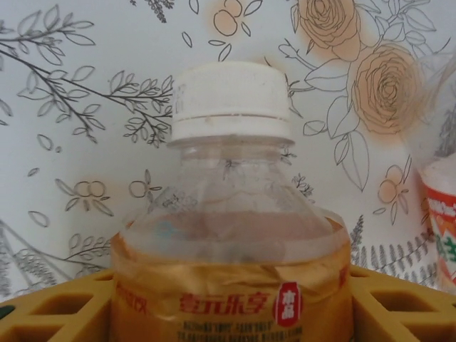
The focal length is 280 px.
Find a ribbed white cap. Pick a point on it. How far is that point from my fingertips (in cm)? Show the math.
Where the fingertips would meet: pixel (230, 275), depth ≈ 9.3 cm
Ribbed white cap: pixel (225, 97), depth ≈ 7.0 cm
Forward = object depth - fingertip depth = 7.0 - 9.3 = -2.3 cm
Right of the fingertips ≈ -0.2 cm
Down from the fingertips ≈ -5.3 cm
Straight-line distance = √(forward² + right² + down²) = √((-2.3)² + (-0.2)² + (-5.3)²) = 5.8 cm
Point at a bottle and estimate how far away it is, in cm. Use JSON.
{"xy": [230, 259], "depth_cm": 5.2}
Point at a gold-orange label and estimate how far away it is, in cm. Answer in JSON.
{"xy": [173, 302], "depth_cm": 5.2}
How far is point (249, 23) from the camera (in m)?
0.099
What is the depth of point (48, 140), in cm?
8.5
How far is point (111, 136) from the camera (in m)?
0.090
